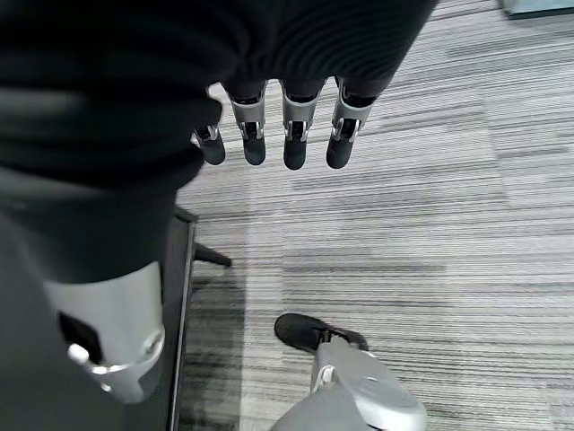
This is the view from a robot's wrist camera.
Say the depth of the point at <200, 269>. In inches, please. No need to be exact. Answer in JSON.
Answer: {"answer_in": 28}
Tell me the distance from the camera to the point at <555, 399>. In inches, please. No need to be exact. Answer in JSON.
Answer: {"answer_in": 19}
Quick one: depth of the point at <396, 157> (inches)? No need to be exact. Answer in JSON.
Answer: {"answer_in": 26}
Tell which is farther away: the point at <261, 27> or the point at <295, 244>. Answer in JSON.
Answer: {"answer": "point at <295, 244>"}
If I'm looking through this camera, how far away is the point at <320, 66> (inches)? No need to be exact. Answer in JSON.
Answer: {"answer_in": 3}
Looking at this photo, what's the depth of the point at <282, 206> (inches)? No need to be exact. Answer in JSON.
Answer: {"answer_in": 27}
